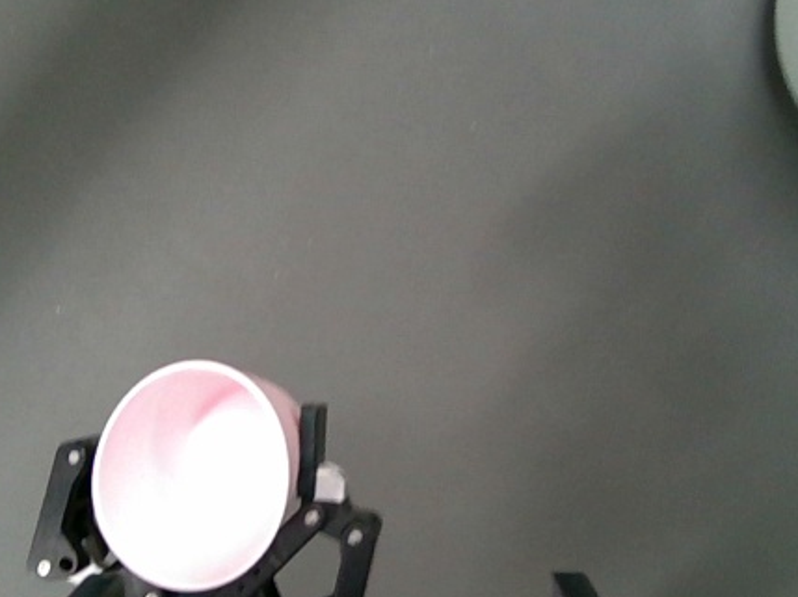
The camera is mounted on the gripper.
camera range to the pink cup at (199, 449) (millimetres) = 298
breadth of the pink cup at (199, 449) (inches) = 3
